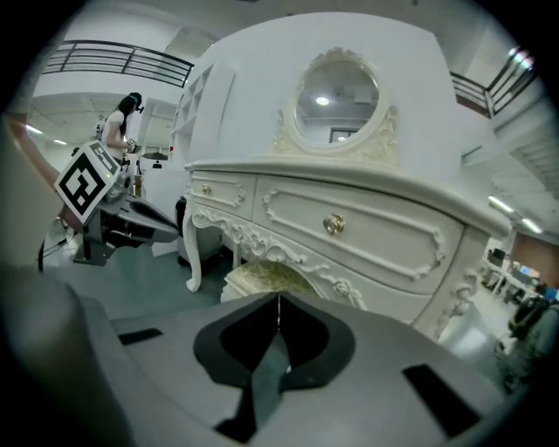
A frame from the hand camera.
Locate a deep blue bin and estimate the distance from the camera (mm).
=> No deep blue bin in this image
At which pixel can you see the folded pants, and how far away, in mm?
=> Not in the image
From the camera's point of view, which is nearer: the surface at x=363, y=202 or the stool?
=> The surface at x=363, y=202
